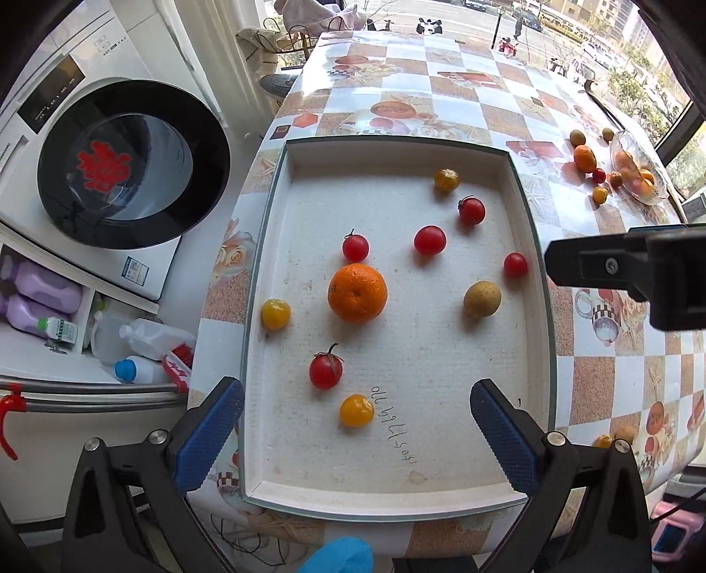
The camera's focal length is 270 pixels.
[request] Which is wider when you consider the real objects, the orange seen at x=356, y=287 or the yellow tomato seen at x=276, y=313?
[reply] orange
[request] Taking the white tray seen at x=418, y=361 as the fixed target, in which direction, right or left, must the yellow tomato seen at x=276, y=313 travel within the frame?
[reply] right
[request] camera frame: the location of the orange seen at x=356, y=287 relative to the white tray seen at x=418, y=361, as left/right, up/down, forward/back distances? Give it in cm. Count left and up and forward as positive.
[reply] (+4.2, +5.0, -1.6)
